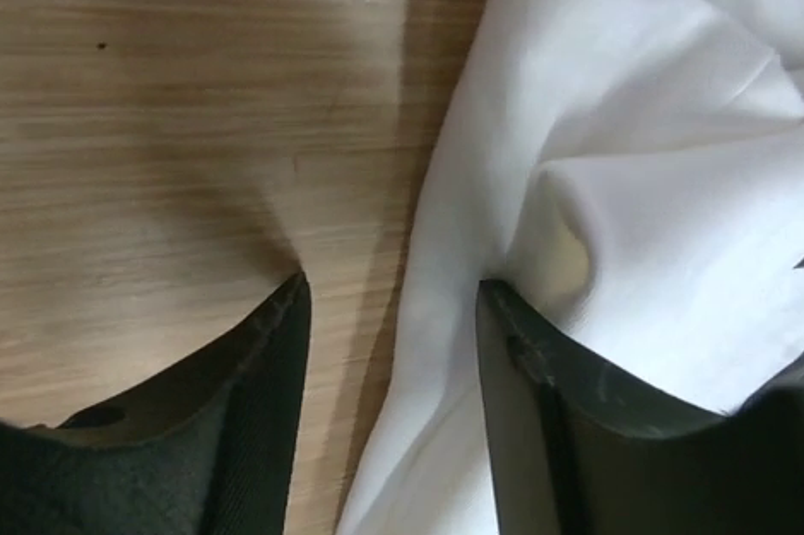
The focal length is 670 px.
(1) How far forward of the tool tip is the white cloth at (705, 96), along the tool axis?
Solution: 22 mm
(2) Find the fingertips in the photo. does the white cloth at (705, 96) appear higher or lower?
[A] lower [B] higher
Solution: [B] higher
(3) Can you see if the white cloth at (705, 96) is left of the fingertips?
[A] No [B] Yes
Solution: [A] No
